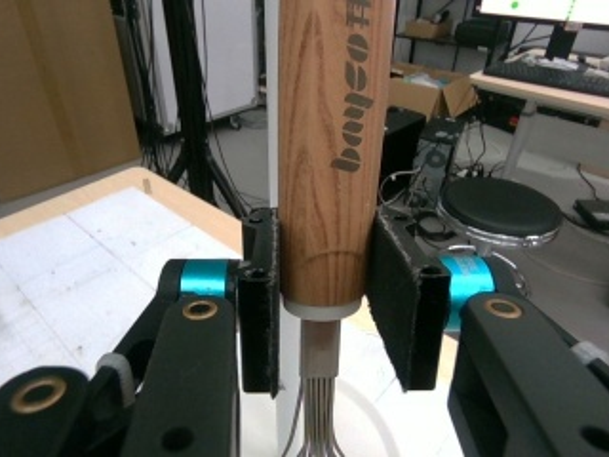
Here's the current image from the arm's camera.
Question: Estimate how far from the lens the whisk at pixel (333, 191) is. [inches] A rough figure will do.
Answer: Maybe 3 in.

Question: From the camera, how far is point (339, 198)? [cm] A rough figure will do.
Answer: Depth: 9 cm.

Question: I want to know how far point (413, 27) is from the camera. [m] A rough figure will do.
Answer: Point (413, 27) sits about 3.23 m away.

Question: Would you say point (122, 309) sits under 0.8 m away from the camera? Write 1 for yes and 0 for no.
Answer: 1

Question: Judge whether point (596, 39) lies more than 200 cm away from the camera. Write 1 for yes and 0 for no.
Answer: 1

